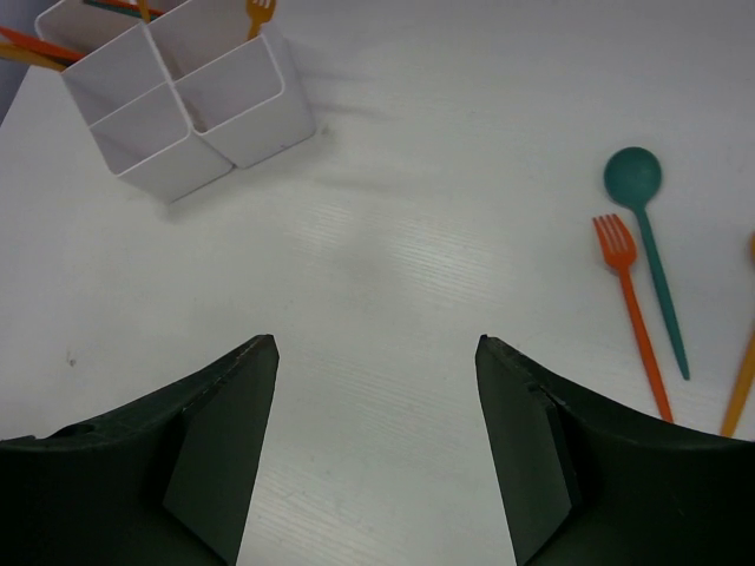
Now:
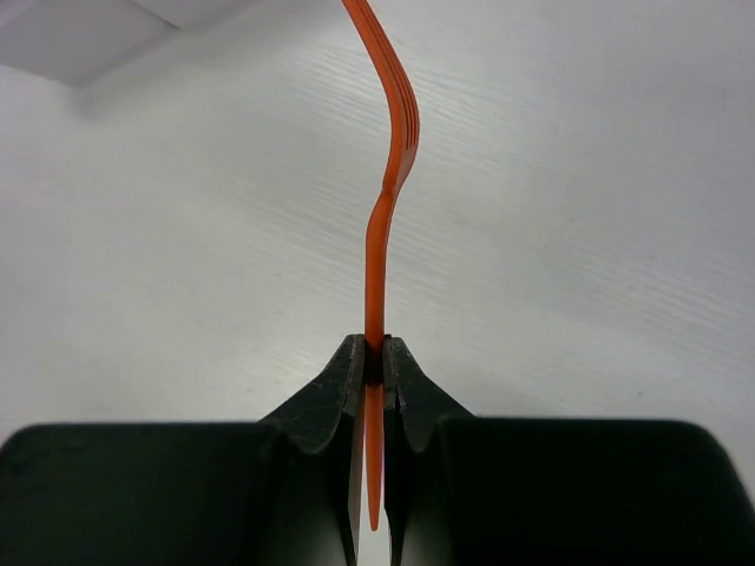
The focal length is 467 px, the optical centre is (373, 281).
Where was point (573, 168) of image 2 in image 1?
[464, 221]
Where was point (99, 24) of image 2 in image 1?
[198, 164]
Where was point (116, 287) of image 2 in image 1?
[181, 323]
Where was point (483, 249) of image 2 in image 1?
[418, 271]
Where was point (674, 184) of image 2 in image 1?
[517, 224]
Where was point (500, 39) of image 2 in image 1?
[418, 161]
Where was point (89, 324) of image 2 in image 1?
[157, 352]
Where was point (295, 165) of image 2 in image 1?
[306, 236]
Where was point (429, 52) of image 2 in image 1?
[382, 170]
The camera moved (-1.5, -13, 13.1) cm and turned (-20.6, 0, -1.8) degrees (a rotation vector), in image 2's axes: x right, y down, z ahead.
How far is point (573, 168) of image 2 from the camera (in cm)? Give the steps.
Match in image 1: (464, 221)
Lens distortion: small
Without the rotation = (464, 221) rotated by (20.6, 0, 1.8) degrees = (480, 37)
Shift in y = 37 - 168 = -131 px
Pixels from centre = 37 - 281 = -244 px
Depth = (focal length × move down - pixels from centre × move ahead) / shift = (467 × (-13) - (-244) × 13.1) / (-131) = (-6071 - (-3196.4)) / (-131) = -2874.6 / (-131) = 21.9 cm
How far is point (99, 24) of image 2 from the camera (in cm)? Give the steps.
Match in image 1: (198, 164)
Lens distortion: small
Without the rotation = (198, 164) rotated by (20.6, 0, 1.8) degrees = (174, -49)
Shift in x = 174 - 99 = 75 px
Pixels from centre = 174 - 373 = -199 px
Depth = (focal length × move right - pixels from centre × move ahead) / shift = (467 × (-1.5) - (-199) × 13.1) / 75 = (-700.5 - (-2606.9)) / 75 = 1906.4 / 75 = 25.4 cm
